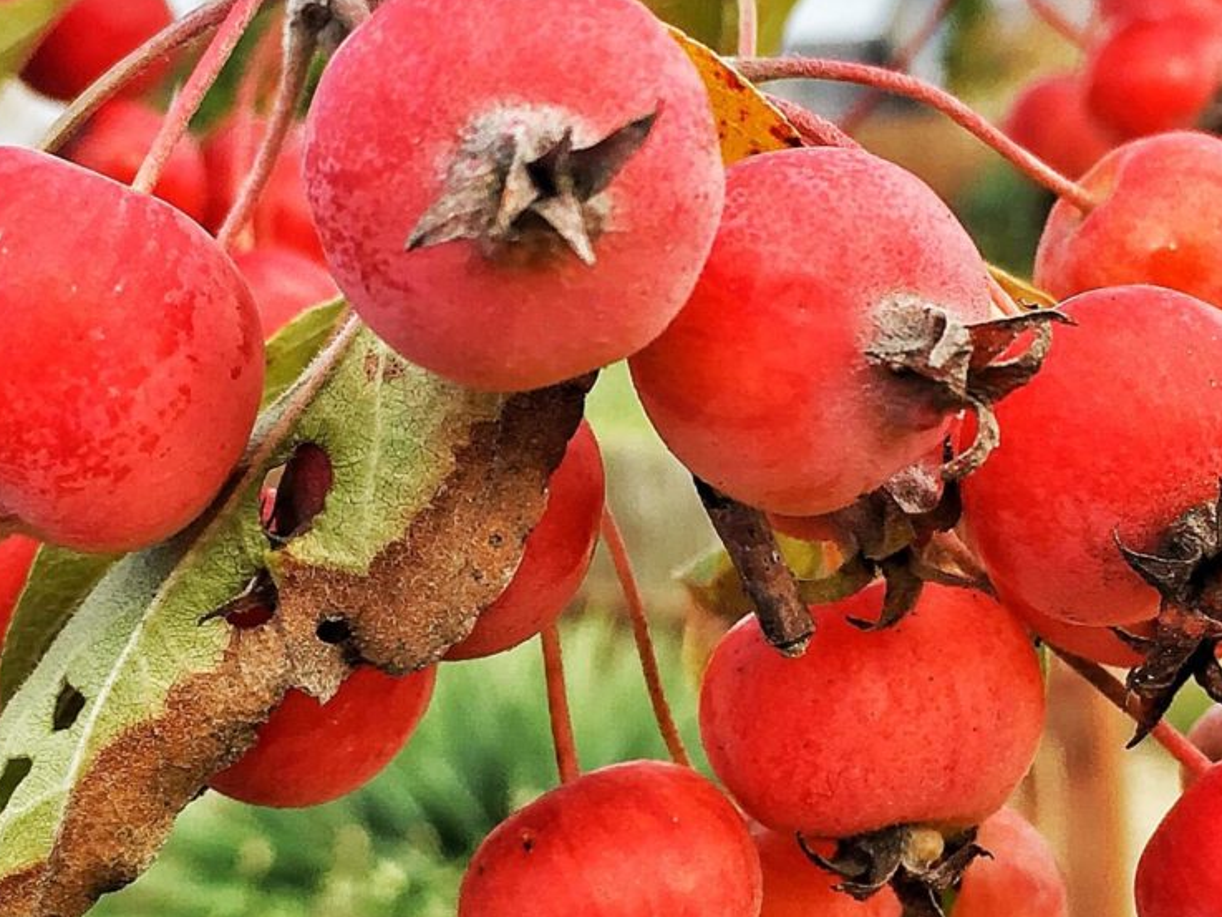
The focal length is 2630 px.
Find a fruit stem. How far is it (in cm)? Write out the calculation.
Location: (921, 98)
Edges: (735, 62), (1093, 198)
Span in pixels = √((1093 - 735)² + (198 - 62)²) = 383 px
Real span ≈ 2.7 cm
Distance = focal length × real span / span in pixels = 2630 × 2.7 / 383 = 18.5 cm
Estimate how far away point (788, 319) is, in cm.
15.7
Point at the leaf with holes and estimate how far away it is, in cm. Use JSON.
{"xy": [208, 674], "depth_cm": 16.9}
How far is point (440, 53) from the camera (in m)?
0.15
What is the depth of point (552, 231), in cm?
14.4
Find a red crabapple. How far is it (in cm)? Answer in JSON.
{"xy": [513, 173], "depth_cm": 14.1}
